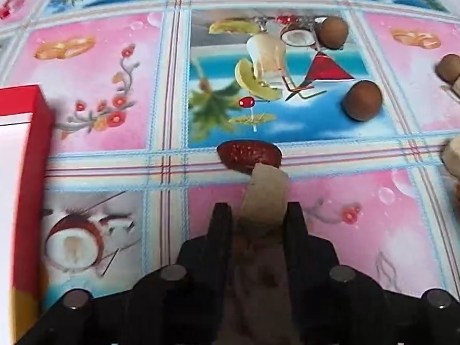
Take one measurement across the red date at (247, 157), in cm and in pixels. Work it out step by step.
Real span ≈ 3.1 cm
Endpoints: (219, 157), (282, 157)
Span in the image = 282 - 219 = 63 px
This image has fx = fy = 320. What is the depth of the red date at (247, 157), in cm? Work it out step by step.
Depth = focal length * real span / span in the image = 320 * 3.1 / 63 = 15.7 cm
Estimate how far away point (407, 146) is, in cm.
17.9
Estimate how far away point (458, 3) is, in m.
0.304
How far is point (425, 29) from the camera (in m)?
0.256
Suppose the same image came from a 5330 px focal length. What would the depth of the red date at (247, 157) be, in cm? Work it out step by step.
Depth = focal length * real span / span in the image = 5330 * 3.1 / 63 = 262.3 cm
